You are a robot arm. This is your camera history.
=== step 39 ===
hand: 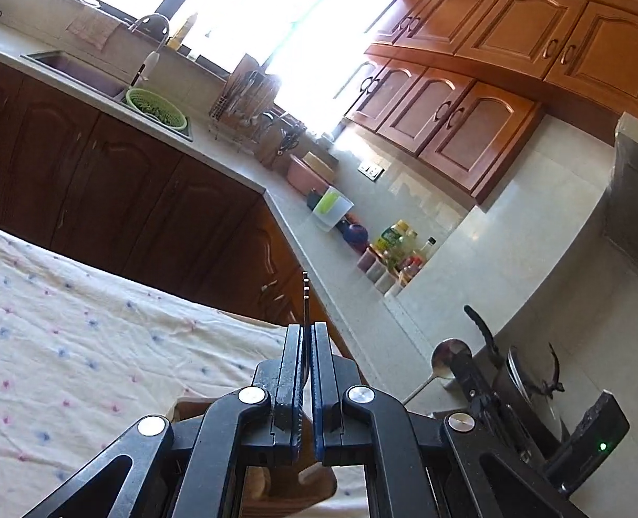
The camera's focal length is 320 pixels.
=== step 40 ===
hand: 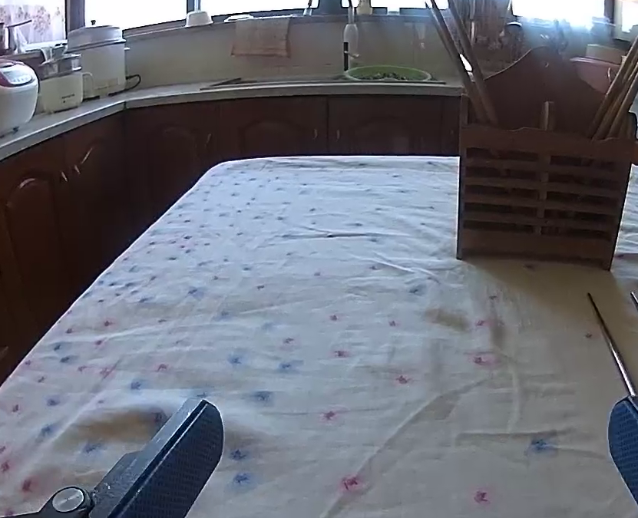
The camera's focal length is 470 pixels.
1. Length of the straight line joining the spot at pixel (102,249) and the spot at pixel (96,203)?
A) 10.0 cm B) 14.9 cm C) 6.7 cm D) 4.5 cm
B) 14.9 cm
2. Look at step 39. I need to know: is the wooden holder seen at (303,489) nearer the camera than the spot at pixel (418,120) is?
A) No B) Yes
B) Yes
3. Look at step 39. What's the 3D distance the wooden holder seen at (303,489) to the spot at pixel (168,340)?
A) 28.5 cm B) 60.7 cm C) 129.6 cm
A) 28.5 cm
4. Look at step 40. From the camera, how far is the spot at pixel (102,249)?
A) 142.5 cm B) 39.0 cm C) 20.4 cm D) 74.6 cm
A) 142.5 cm
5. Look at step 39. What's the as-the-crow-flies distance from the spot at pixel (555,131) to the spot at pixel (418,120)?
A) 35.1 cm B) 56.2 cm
B) 56.2 cm
